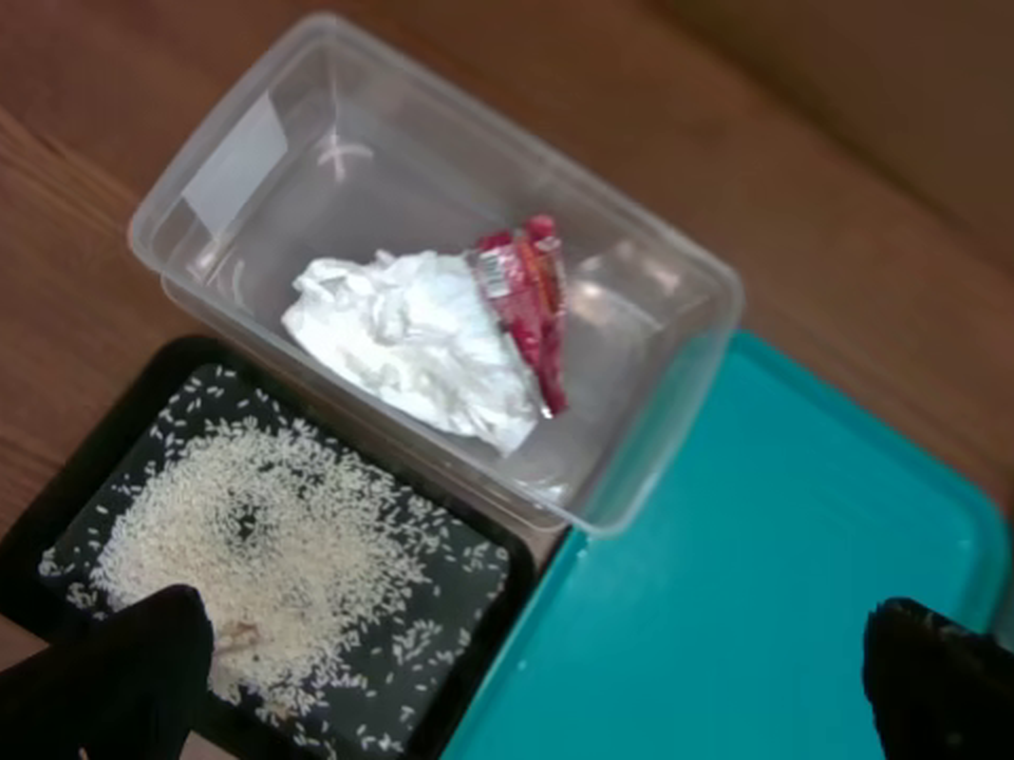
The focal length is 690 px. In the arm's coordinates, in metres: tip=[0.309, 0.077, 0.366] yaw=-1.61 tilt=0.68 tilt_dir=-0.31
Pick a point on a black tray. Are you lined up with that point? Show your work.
Black tray: at (123, 444)
Going straight down, the gripper lands at: (418, 542)
Error right in the image ≈ -0.185 m
Error up in the image ≈ 0.059 m
Image right, in the arm's axes = (cos(yaw), sin(yaw)) = (cos(-1.61), sin(-1.61)) = (-0.039, -0.999)
Image up, in the arm's axes = (-sin(yaw), cos(yaw)) = (0.999, -0.039)
Move = error right × image right + error up × image up = -0.185 × (-0.039, -0.999) + 0.059 × (0.999, -0.039) = (0.066, 0.183) m
Target = tip + move = (0.309, 0.077) + (0.066, 0.183) = (0.375, 0.260) m
Distance to move = √(0.066² + 0.183²) = 0.195 m
Lined up (within 0.02 m)? 0.195 ≥ 0.02, so no
